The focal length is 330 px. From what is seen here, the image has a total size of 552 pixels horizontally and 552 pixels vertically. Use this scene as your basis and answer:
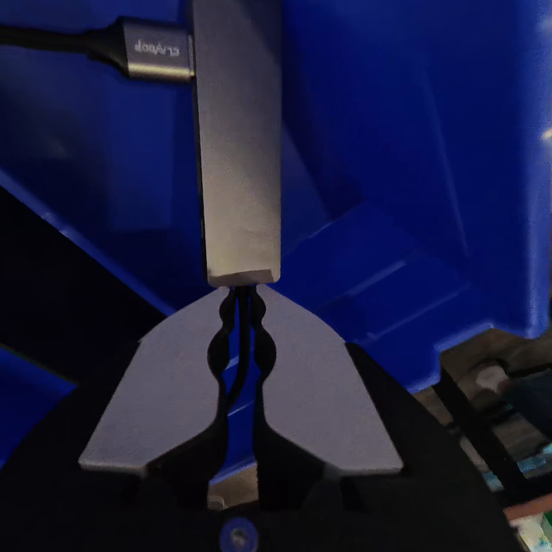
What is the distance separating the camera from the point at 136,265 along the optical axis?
181mm

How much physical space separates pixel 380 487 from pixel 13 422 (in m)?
0.251

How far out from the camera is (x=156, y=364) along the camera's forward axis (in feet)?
0.267

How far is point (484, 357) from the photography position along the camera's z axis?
5.378ft

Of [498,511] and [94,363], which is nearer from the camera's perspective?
[498,511]

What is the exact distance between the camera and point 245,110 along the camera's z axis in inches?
4.69

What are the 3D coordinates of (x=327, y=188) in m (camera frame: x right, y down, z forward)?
(0.025, -0.045, 0.182)

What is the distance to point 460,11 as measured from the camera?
71mm

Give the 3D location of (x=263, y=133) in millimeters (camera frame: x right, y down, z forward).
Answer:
(-6, -50, 123)

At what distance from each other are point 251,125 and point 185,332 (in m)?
0.076

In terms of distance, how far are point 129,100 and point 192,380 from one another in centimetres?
12.3

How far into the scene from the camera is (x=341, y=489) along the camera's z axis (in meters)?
0.059

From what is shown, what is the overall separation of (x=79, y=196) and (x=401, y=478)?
0.556ft

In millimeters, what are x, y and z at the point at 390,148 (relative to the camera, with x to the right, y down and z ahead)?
(39, -44, 127)

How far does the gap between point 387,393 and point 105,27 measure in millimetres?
155

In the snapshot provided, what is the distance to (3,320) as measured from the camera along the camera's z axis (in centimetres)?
10.0

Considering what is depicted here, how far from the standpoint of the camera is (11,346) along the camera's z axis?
9.7cm

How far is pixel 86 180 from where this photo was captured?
0.150 meters

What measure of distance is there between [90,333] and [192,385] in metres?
0.085

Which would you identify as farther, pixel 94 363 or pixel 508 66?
pixel 94 363
